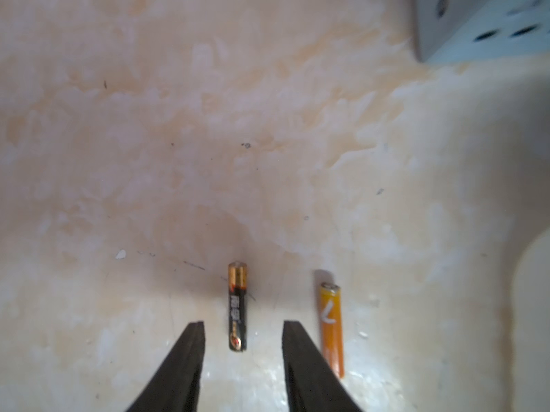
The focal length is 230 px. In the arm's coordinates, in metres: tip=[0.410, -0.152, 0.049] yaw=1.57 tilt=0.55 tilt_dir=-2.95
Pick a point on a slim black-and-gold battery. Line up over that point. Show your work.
Slim black-and-gold battery: pixel (237, 276)
Spot straight below the gripper: (248, 306)
Offset right in the image ≈ -0.006 m
Offset up in the image ≈ 0.015 m
Image right, in the arm's axes = (cos(yaw), sin(yaw)) = (cos(1.57), sin(1.57)) = (0.001, 1.000)
Image up, in the arm's axes = (-sin(yaw), cos(yaw)) = (-1.000, 0.001)
Move = offset right × image right + offset up × image up = -0.006 × (0.001, 1.000) + 0.015 × (-1.000, 0.001) = (-0.015, -0.006) m
Target = tip + move = (0.410, -0.152) + (-0.015, -0.006) = (0.395, -0.158) m
Distance to move = √((-0.015)² + (-0.006)²) = 0.016 m
Lined up to begin with (within 0.02 m)? 0.016 < 0.02, so yes
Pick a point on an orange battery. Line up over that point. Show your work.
Orange battery: pixel (331, 290)
Spot straight below the gripper: (248, 306)
Offset right in the image ≈ 0.044 m
Offset up in the image ≈ 0.009 m
Image right, in the arm's axes = (cos(yaw), sin(yaw)) = (cos(1.57), sin(1.57)) = (0.001, 1.000)
Image up, in the arm's axes = (-sin(yaw), cos(yaw)) = (-1.000, 0.001)
Move = offset right × image right + offset up × image up = 0.044 × (0.001, 1.000) + 0.009 × (-1.000, 0.001) = (-0.009, 0.044) m
Target = tip + move = (0.410, -0.152) + (-0.009, 0.044) = (0.401, -0.108) m
Distance to move = √((-0.009)² + 0.044²) = 0.045 m
Lined up to begin with (within 0.02 m)? 0.045 ≥ 0.02, so no
